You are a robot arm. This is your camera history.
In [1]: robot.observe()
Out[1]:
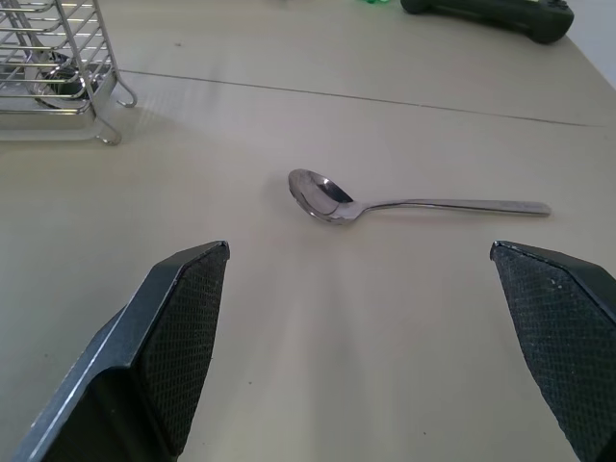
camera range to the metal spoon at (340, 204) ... 0.238 m
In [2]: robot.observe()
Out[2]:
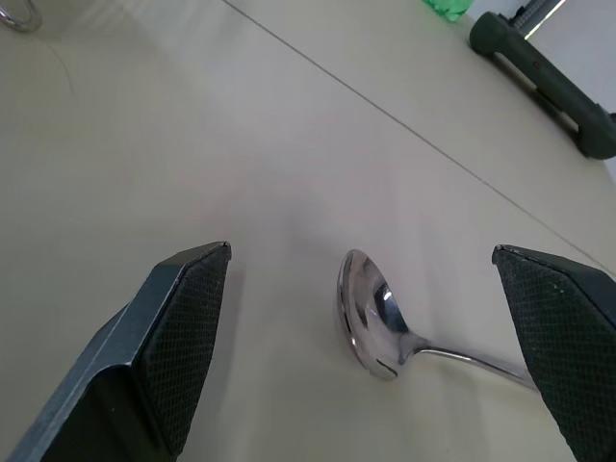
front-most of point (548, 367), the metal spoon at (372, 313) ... Point (548, 367)
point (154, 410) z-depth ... 0.060 m
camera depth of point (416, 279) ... 0.165 m
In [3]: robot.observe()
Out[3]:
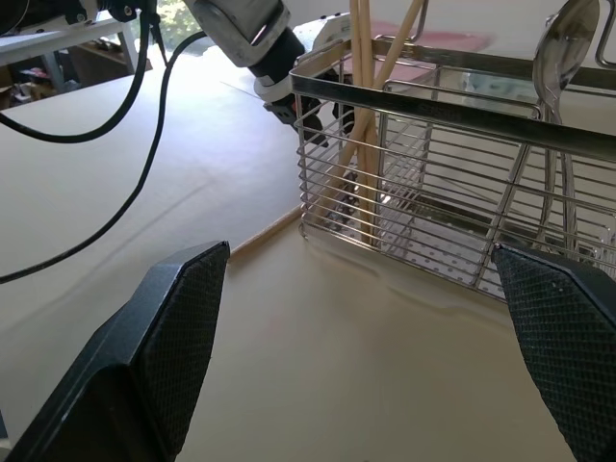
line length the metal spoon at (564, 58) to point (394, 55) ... 0.098 m
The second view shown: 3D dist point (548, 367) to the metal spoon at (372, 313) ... 0.065 m
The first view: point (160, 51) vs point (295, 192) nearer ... Point (295, 192)
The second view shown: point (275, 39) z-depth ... 0.229 m
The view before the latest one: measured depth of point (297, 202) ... 0.156 m
